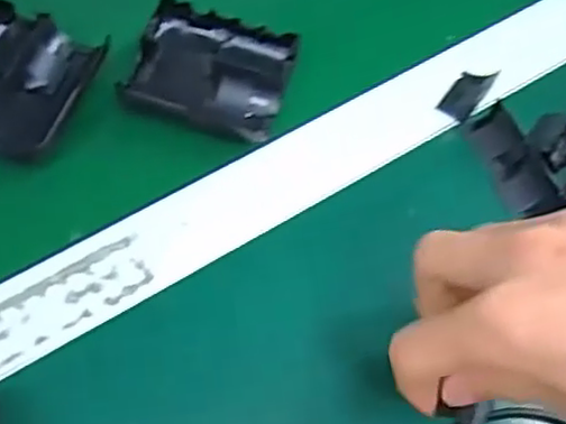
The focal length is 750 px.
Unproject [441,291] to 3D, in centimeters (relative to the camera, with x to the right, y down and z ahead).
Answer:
(6.0, 3.0, 29.2)

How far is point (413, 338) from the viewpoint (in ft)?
0.87

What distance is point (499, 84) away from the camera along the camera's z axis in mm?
408

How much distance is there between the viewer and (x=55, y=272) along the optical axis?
33.9 cm

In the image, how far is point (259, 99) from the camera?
39.1cm

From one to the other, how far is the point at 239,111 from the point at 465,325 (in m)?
0.18

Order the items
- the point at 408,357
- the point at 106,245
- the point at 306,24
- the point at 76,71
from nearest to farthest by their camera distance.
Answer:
1. the point at 408,357
2. the point at 106,245
3. the point at 76,71
4. the point at 306,24

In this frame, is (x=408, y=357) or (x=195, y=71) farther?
(x=195, y=71)

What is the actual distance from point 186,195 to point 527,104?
0.621 ft

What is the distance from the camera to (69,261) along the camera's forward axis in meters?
0.34

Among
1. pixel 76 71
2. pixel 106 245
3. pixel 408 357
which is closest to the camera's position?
pixel 408 357

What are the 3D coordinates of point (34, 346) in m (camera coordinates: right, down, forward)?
(-0.109, 0.059, 0.318)

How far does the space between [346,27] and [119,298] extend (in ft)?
1.05

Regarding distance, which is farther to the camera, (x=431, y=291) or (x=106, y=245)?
(x=106, y=245)

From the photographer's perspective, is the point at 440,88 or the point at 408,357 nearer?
the point at 408,357

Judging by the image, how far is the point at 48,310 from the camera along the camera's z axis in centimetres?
32.7

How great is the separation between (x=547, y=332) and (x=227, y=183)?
7.29 inches

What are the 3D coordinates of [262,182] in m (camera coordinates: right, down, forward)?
(-0.011, -0.015, 0.373)

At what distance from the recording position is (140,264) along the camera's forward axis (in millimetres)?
343

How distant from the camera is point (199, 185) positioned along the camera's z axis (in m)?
0.37

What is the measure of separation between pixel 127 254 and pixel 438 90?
19.0 cm

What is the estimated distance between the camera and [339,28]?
57.2cm

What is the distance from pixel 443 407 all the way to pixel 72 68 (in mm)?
247
